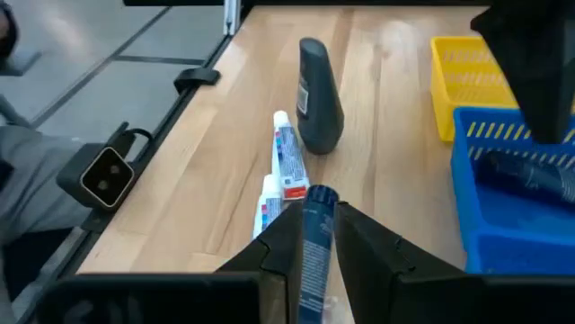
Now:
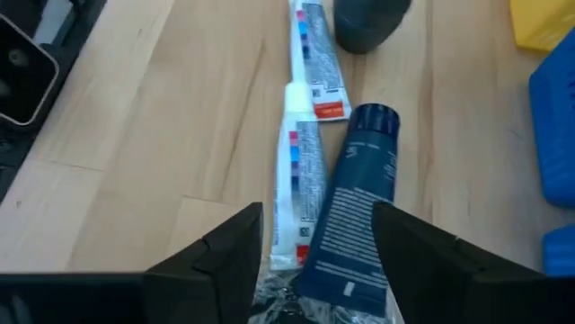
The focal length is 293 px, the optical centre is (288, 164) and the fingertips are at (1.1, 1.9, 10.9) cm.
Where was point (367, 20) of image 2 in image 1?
[318, 134]
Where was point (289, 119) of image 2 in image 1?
[263, 197]
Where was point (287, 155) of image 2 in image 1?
[260, 220]
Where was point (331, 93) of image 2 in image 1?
[298, 181]
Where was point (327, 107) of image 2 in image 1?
[295, 190]
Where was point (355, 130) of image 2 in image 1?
[306, 202]
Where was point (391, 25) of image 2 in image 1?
[335, 136]
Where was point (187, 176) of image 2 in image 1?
[197, 238]
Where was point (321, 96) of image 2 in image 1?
[290, 183]
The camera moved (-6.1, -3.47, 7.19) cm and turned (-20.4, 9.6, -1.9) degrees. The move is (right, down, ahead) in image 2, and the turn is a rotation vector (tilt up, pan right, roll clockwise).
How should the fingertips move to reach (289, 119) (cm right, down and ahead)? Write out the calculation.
Same point in image 1: (263, 197)
Lens distortion: small
Corrected for the turn = (263, 197) rotated by (20.4, -9.6, 1.9) degrees = (211, 88)
Parallax in x = 211 - 289 = -78 px
Pixels from centre = 211 - 288 = -77 px
Depth = (focal length * move right - pixels from centre * move ahead) / parallax = (293 * (-6.1) - (-77) * 7.19) / (-78) = (-1787.3 - (-553.63)) / (-78) = -1233.67 / (-78) = 15.8 cm
Right of the camera = (x - centre x) * depth / focal length = (289 - 288) * 15.8 / 293 = 0.1 cm
Down from the camera = (y - centre y) * depth / focal length = (119 - 164) * 15.8 / 293 = -2.4 cm
From the fingertips = (right, down, depth) - fingertips = (0.1, -2.4, 15.8) - (1.1, 1.9, 10.9) = (-1.0, -4.3, 4.9) cm
Between the fingers? no
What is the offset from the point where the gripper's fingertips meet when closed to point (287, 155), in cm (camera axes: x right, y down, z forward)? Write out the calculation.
Same point in image 1: (260, 220)
Lens distortion: small
Corrected for the turn = (260, 220) rotated by (20.4, -9.6, 1.9) degrees = (209, 113)
Parallax in x = 209 - 287 = -78 px
Pixels from centre = 209 - 288 = -79 px
Depth = (focal length * move right - pixels from centre * move ahead) / parallax = (293 * (-6.1) - (-79) * 7.19) / (-78) = (-1787.3 - (-568.01)) / (-78) = -1219.29 / (-78) = 15.6 cm
Right of the camera = (x - centre x) * depth / focal length = (287 - 288) * 15.6 / 293 = -0.1 cm
Down from the camera = (y - centre y) * depth / focal length = (155 - 164) * 15.6 / 293 = -0.5 cm
From the fingertips = (right, down, depth) - fingertips = (-0.1, -0.5, 15.6) - (1.1, 1.9, 10.9) = (-1.2, -2.4, 4.7) cm
Between the fingers? no
